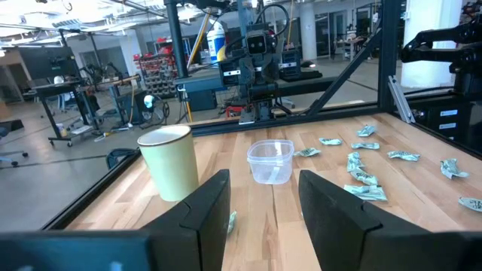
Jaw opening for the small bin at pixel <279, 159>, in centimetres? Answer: Approximately 7.5 cm.
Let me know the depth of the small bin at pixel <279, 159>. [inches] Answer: That's 16.7 in.
